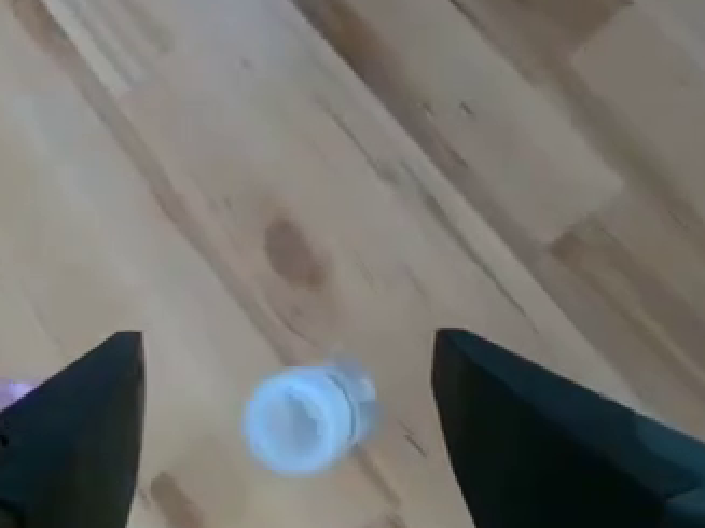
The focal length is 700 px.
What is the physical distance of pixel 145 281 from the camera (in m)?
0.296

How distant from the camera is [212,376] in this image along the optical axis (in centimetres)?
28.7

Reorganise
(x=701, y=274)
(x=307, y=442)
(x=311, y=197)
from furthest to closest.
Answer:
1. (x=311, y=197)
2. (x=701, y=274)
3. (x=307, y=442)

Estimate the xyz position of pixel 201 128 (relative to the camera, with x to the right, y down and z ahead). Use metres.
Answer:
(-0.066, -0.059, 0.295)

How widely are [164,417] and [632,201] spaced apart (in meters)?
0.198

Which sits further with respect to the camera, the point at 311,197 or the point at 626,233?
the point at 311,197

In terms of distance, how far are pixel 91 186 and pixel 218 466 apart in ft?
0.449

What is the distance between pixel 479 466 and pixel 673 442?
0.026 metres

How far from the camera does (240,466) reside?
283 millimetres

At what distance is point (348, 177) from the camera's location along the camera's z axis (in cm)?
28.1

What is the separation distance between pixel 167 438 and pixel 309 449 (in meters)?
0.103

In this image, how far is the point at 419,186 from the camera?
0.276m

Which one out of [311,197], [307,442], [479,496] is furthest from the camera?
[311,197]

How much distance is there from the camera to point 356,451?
274mm

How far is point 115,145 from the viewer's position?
304 mm

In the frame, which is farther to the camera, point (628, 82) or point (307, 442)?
point (628, 82)

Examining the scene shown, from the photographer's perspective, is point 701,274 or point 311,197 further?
point 311,197

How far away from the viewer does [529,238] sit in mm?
267

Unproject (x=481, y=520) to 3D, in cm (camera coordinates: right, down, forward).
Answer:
(1.6, 3.3, 9.6)

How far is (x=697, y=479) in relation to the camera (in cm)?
6.8

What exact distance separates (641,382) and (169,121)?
8.23 inches

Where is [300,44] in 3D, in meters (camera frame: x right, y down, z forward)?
(-0.022, -0.092, 0.289)
